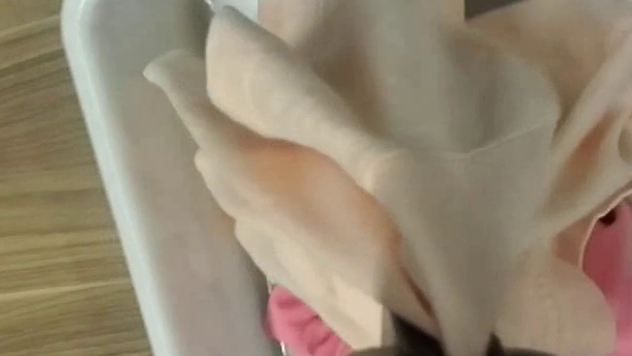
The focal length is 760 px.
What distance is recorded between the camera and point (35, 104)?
0.490 m

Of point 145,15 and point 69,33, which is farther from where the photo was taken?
point 145,15

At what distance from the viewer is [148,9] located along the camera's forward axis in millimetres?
398

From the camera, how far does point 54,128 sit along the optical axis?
19.46 inches

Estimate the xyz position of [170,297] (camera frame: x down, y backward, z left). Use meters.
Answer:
(0.066, -0.414, 0.081)

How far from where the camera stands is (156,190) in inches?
15.99

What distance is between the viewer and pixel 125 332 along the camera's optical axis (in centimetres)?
54.8

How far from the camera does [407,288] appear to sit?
14.7cm

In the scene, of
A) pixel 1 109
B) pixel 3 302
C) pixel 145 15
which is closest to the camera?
pixel 145 15

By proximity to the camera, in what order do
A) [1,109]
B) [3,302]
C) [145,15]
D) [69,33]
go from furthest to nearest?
[3,302], [1,109], [145,15], [69,33]

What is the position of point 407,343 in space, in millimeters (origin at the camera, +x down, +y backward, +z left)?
(31, -139, -17)

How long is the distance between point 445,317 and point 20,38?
40.9cm

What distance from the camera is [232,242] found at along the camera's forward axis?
0.494 meters

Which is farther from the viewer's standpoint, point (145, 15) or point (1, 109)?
point (1, 109)

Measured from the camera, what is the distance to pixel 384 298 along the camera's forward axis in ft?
0.486

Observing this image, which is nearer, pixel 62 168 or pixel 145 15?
pixel 145 15

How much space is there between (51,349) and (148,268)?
0.736 ft

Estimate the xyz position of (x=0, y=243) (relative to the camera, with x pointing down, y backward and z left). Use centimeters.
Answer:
(4.8, -54.1, 22.9)

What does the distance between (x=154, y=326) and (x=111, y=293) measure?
0.140 m

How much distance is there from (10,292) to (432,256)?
1.605 ft

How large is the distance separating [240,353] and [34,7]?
25.1cm

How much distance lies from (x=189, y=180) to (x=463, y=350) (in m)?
0.325

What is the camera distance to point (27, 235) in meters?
0.533
